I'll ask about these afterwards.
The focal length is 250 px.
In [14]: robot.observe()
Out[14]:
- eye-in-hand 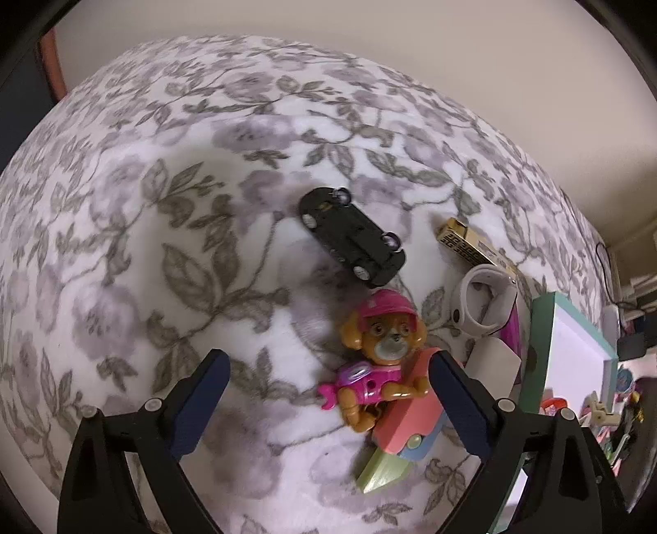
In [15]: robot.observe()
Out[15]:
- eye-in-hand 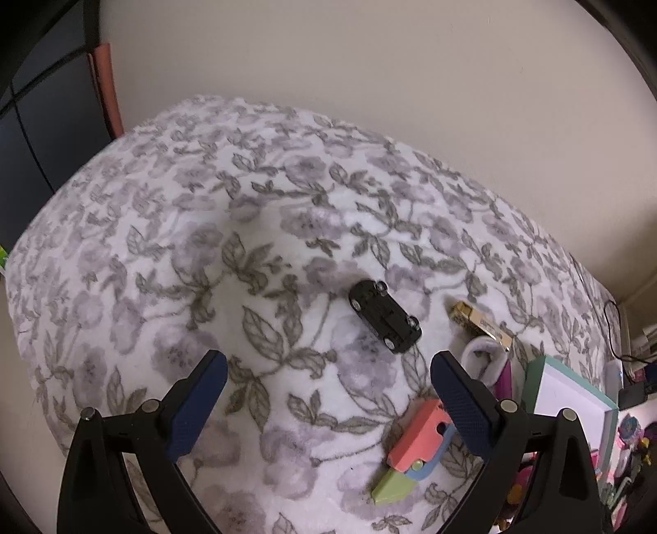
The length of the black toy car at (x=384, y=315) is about 7.5 centimetres.
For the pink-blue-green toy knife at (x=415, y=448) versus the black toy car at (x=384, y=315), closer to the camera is the pink-blue-green toy knife.
